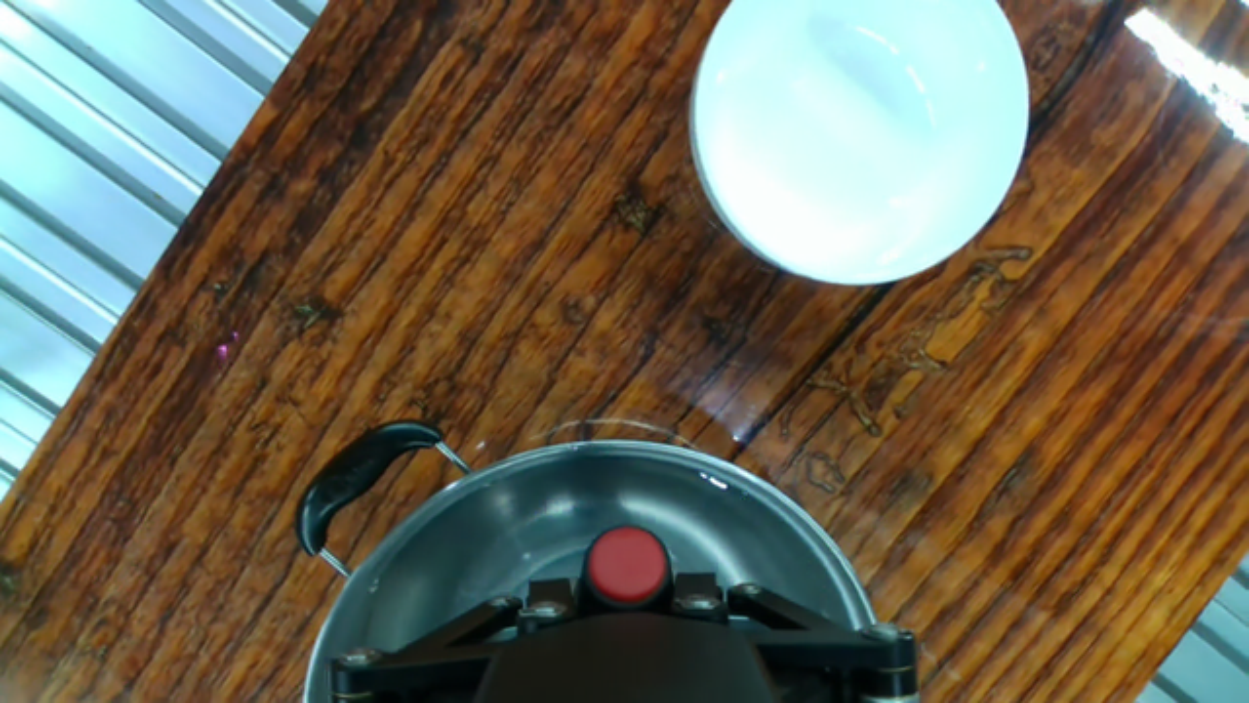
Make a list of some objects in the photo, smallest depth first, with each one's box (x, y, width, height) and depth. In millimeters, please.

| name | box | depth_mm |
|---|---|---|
| white bowl | [691, 0, 337, 285] | 462 |
| metal pot | [297, 422, 577, 281] | 462 |

